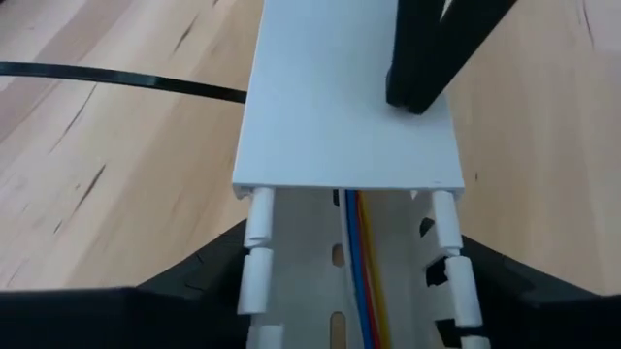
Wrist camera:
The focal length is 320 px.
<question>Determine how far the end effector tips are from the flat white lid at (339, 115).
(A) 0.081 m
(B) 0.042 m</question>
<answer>(B) 0.042 m</answer>
